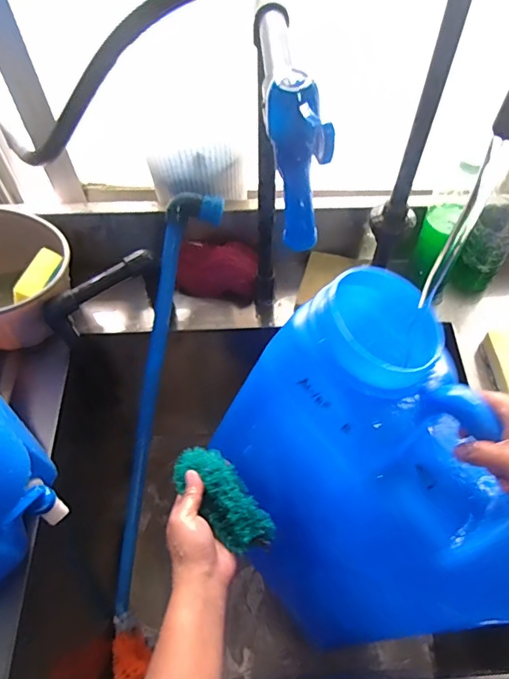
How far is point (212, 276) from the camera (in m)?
0.633
